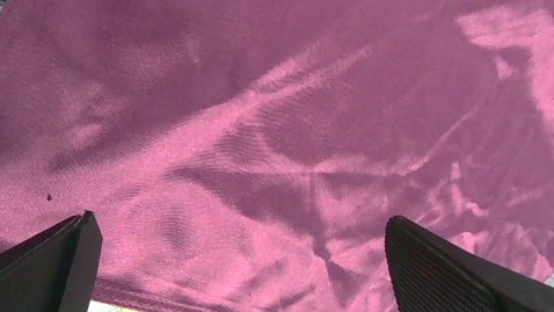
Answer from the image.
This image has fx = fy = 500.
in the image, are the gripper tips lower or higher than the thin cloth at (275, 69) Lower
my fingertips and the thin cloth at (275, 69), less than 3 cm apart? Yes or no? No
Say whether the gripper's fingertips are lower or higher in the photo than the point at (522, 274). Higher
